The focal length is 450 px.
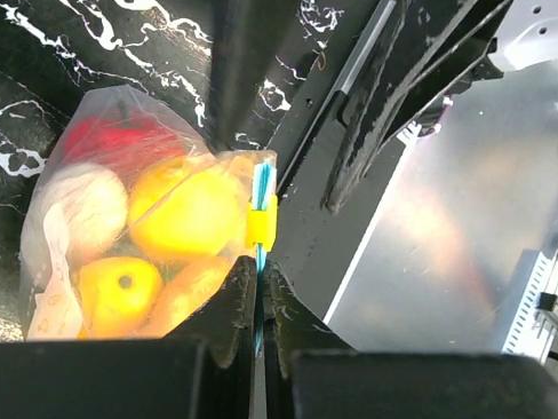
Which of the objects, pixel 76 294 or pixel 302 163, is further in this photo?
pixel 302 163

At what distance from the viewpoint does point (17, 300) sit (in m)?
0.352

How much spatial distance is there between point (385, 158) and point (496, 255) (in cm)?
26.8

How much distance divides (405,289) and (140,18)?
0.433 metres

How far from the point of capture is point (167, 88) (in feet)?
1.328

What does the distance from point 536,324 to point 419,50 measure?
0.750m

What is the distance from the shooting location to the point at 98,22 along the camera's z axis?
0.370 m

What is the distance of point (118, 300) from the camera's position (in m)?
0.226

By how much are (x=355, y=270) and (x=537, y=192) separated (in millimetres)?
387

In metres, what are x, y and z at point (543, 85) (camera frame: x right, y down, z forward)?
(0.417, -0.196, 0.705)

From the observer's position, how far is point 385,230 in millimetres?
549

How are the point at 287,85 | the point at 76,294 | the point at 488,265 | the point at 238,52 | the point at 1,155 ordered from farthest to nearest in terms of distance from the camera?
the point at 488,265 → the point at 287,85 → the point at 1,155 → the point at 76,294 → the point at 238,52

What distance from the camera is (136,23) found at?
0.386 meters

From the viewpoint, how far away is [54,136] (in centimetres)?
35.9

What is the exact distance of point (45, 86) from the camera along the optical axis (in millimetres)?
353

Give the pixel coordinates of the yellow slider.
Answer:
(262,226)

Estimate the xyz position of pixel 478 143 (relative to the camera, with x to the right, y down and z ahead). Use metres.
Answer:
(0.281, -0.093, 0.631)

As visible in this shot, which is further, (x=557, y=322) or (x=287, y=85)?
(x=557, y=322)
